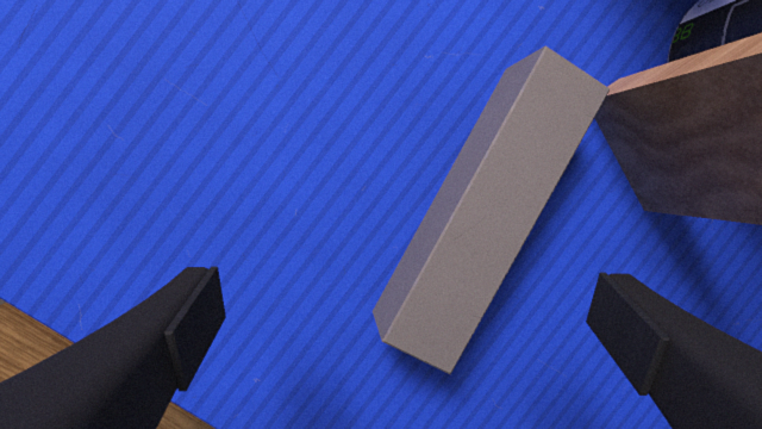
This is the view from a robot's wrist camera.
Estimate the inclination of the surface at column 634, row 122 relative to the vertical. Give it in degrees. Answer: 0 deg.
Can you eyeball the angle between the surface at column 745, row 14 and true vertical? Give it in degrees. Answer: 0 deg.
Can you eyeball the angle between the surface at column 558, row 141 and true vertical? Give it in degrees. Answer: 90 deg.
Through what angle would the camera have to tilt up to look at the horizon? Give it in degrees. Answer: 81 deg.
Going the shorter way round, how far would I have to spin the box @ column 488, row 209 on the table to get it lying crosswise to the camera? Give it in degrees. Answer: 61 deg.
